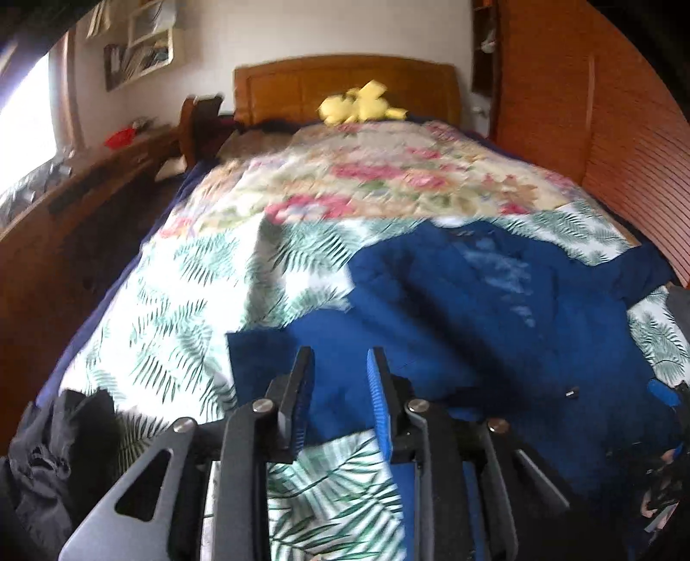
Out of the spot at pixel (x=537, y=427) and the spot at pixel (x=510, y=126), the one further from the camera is the spot at pixel (x=510, y=126).
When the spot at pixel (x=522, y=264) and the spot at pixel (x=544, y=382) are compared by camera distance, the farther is the spot at pixel (x=522, y=264).
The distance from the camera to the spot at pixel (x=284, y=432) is 6.9 centimetres.
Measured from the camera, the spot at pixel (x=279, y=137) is 117.3 centimetres away.
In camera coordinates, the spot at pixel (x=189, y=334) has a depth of 29.3 centimetres.
